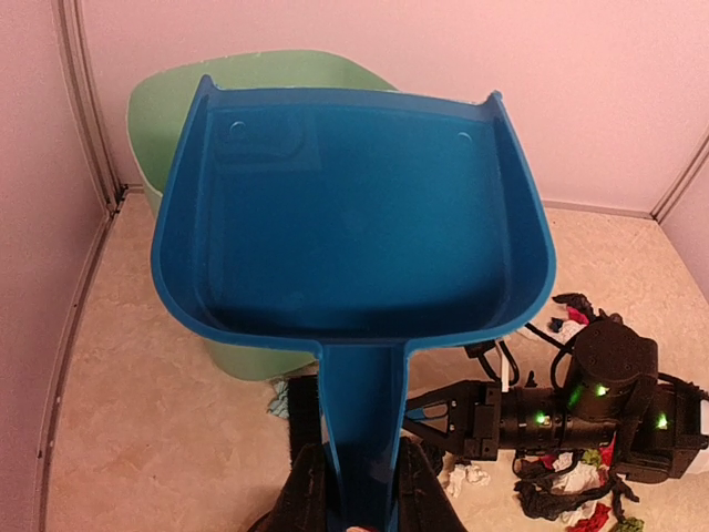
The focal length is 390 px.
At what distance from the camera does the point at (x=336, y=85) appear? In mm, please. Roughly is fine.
Close to 353 mm.
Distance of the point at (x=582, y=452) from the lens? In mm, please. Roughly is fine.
The depth is 347 mm.
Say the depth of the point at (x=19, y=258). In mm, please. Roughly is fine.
Its depth is about 324 mm.
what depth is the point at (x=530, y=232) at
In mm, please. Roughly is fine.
Estimated at 119 mm.
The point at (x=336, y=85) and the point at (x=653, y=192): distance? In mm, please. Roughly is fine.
That's roughly 815 mm.
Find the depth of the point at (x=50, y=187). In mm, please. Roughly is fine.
Depth: 385 mm.
